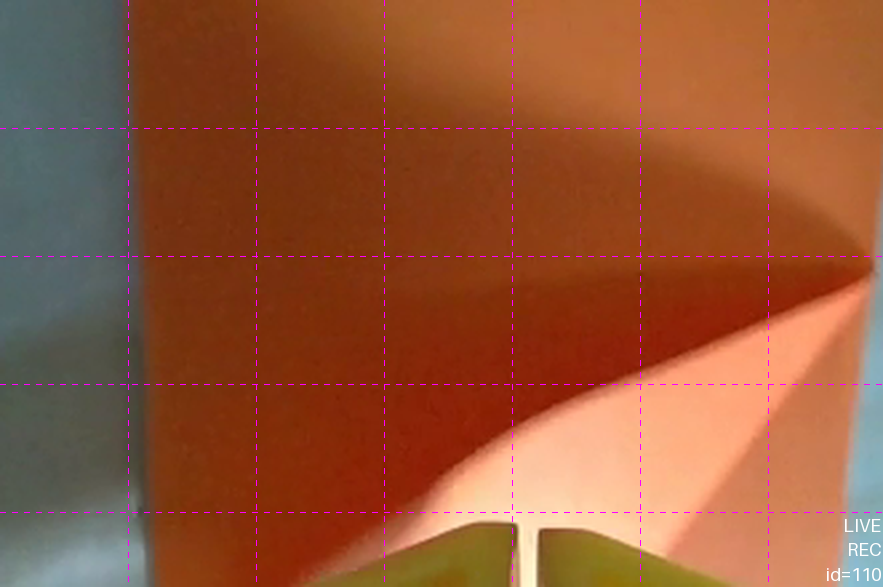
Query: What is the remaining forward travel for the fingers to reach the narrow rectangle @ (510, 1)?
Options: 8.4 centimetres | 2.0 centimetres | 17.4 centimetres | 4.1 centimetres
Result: 4.1 centimetres
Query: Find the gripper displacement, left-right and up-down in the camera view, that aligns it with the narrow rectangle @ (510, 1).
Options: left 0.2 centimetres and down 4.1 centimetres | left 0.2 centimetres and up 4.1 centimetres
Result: left 0.2 centimetres and up 4.1 centimetres
